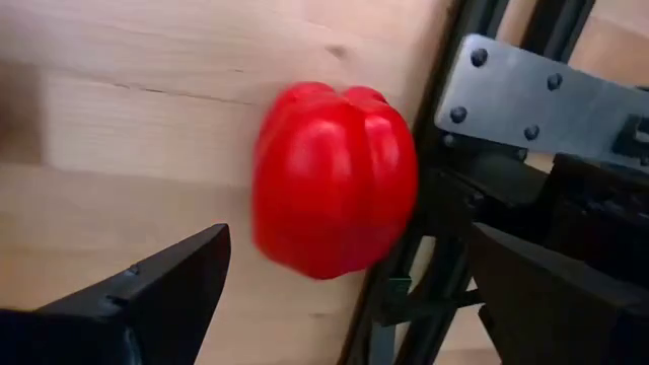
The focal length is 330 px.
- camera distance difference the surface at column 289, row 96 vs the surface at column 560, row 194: 0.026 metres
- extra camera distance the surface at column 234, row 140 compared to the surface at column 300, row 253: 0.044 metres
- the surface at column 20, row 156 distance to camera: 0.165 metres
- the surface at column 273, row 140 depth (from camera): 0.137 metres
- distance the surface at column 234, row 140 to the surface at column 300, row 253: 0.081 metres
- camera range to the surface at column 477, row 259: 0.111 metres
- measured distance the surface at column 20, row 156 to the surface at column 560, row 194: 0.253 metres
